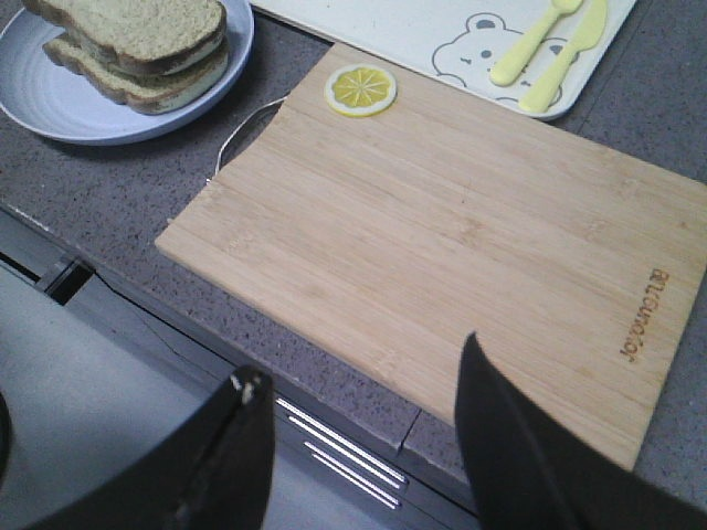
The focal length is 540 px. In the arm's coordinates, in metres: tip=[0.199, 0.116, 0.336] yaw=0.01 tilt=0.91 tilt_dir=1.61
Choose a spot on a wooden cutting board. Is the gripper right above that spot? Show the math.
Wooden cutting board: at (423, 223)
Spot straight below the gripper: (380, 515)
Gap right in the picture ≈ 0.037 m
Gap up in the picture ≈ 0.183 m
Picture right, in the arm's axes = (cos(yaw), sin(yaw)) = (cos(0.01), sin(0.01)) = (1.000, 0.010)
Picture up, in the arm's axes = (-sin(yaw), cos(yaw)) = (-0.010, 1.000)
Move = gap right × picture right + gap up × picture up = 0.037 × (1.000, 0.010) + 0.183 × (-0.010, 1.000) = (0.035, 0.183) m
Target = tip + move = (0.199, 0.116) + (0.035, 0.183) = (0.234, 0.299) m
Distance to move = √(0.035² + 0.183²) = 0.186 m
Lined up (within 0.02 m)? 0.186 ≥ 0.02, so no
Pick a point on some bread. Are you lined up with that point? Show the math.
Bread: at (146, 38)
Spot straight below the gripper: (380, 515)
Gap right in the picture ≈ -0.171 m
Gap up in the picture ≈ 0.337 m
Picture right, in the arm's axes = (cos(yaw), sin(yaw)) = (cos(0.01), sin(0.01)) = (1.000, 0.010)
Picture up, in the arm's axes = (-sin(yaw), cos(yaw)) = (-0.010, 1.000)
Move = gap right × picture right + gap up × picture up = -0.171 × (1.000, 0.010) + 0.337 × (-0.010, 1.000) = (-0.174, 0.335) m
Target = tip + move = (0.199, 0.116) + (-0.174, 0.335) = (0.025, 0.451) m
Distance to move = √((-0.174)² + 0.335²) = 0.377 m
Lined up (within 0.02 m)? 0.377 ≥ 0.02, so no
